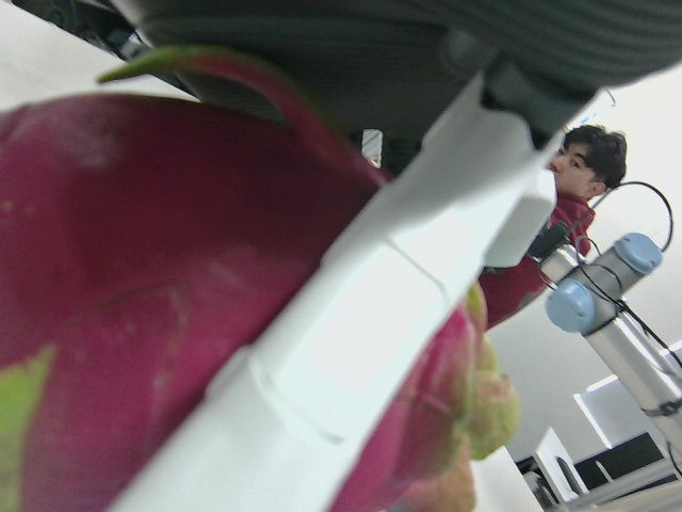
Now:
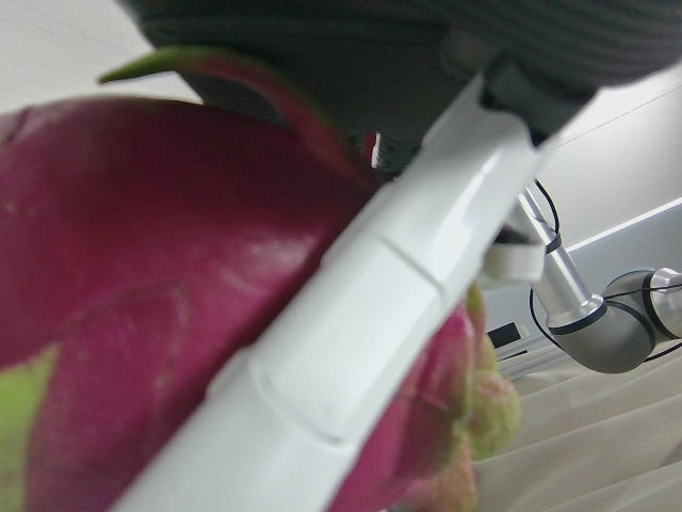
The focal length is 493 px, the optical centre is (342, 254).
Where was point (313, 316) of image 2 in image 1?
moved
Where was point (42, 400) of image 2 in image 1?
moved
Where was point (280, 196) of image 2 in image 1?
moved
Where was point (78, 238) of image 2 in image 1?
moved
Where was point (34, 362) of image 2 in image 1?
moved
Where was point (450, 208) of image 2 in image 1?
moved
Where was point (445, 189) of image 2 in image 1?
moved
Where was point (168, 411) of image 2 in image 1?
moved
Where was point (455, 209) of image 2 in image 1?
moved
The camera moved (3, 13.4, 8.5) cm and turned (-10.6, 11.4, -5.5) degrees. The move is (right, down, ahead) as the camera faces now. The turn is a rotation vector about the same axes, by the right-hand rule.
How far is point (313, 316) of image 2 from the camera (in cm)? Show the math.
Match in image 1: it moved, so can't triangulate
Depth ≈ 6.1 cm
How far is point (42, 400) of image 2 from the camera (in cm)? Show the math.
Match in image 1: it moved, so can't triangulate
Depth ≈ 6.6 cm
